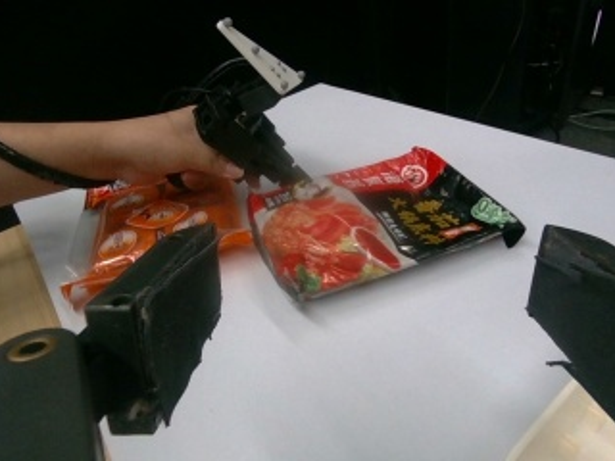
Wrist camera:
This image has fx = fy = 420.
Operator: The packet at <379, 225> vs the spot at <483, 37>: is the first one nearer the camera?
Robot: yep
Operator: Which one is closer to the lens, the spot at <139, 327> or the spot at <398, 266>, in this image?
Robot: the spot at <139, 327>
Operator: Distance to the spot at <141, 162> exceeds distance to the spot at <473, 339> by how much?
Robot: 11.7cm
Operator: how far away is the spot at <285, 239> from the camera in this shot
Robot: 34.5cm
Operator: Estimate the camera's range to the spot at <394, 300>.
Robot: 30.9cm
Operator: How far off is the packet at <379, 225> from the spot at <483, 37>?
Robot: 137.2cm
